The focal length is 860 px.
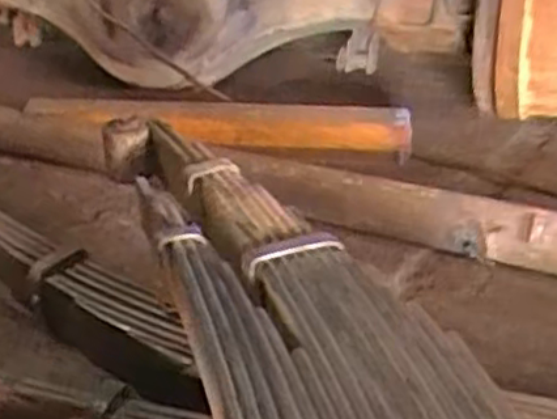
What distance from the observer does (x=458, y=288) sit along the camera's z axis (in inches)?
41.47

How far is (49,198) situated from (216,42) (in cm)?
42.6

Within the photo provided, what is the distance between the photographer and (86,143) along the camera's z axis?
1277mm

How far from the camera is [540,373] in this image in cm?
86.9

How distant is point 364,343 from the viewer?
0.658 meters

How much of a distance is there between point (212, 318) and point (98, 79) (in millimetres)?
1010

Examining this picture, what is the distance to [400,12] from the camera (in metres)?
1.383

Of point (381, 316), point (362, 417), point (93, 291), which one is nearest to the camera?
point (362, 417)

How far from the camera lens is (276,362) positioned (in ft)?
2.099

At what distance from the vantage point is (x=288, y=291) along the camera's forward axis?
0.724 metres

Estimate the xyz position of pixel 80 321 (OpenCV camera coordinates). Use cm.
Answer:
(-20.5, 11.6, 86.6)

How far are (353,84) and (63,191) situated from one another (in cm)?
67.7

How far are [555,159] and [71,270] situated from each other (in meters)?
0.873

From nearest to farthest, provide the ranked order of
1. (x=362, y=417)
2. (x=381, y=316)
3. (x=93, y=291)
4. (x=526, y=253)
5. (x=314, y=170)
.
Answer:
(x=362, y=417)
(x=381, y=316)
(x=93, y=291)
(x=526, y=253)
(x=314, y=170)

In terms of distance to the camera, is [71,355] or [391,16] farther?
[391,16]

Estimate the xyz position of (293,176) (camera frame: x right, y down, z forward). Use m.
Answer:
(0.019, -0.043, 1.148)

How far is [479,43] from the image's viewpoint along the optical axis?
1420 millimetres

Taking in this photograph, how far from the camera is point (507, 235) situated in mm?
1026

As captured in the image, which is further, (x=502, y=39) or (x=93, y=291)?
(x=502, y=39)

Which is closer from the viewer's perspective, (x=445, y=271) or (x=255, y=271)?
(x=255, y=271)

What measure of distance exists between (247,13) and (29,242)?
629mm

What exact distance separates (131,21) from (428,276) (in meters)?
0.687

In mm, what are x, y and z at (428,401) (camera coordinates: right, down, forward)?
(103, 133, 594)
